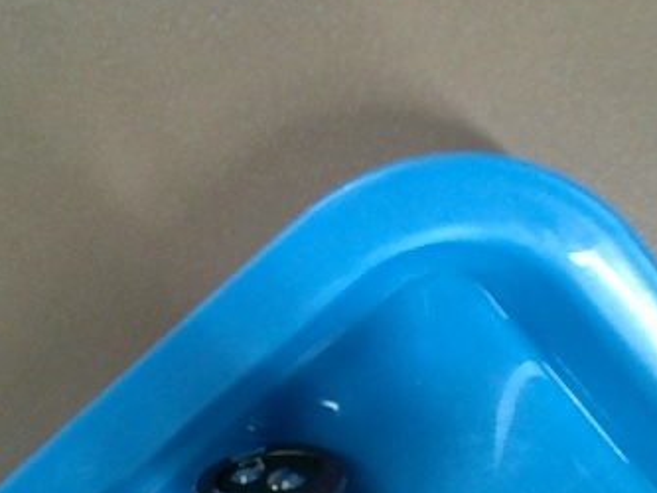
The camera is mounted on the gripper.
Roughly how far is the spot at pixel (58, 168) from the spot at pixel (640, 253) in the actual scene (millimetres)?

108

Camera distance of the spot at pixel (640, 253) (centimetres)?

11.9

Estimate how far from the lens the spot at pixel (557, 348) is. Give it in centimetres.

14.8

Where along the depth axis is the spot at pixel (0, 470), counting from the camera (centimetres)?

16.4

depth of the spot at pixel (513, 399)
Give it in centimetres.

15.4

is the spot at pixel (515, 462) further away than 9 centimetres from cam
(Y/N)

Y

